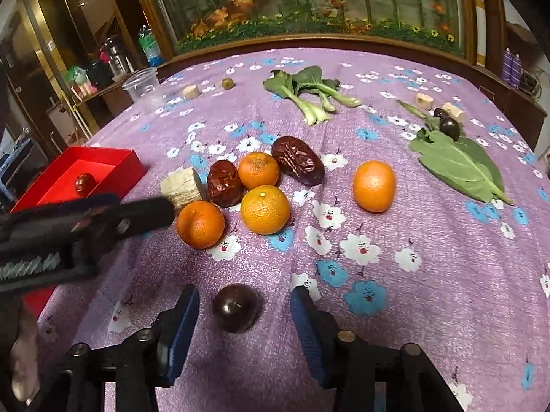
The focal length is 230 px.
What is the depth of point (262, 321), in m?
0.125
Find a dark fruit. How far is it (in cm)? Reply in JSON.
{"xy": [237, 304], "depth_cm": 11.3}
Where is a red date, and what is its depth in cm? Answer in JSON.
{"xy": [298, 162], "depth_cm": 16.6}
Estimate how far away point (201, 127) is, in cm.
28.6
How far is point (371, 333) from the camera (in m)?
0.105
